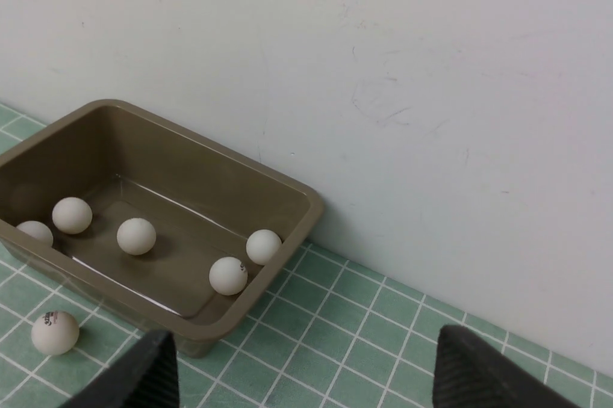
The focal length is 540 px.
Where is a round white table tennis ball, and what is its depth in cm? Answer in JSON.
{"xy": [54, 328], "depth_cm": 48.1}
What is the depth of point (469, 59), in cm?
44.7
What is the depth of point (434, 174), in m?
0.53
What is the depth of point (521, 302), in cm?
57.4
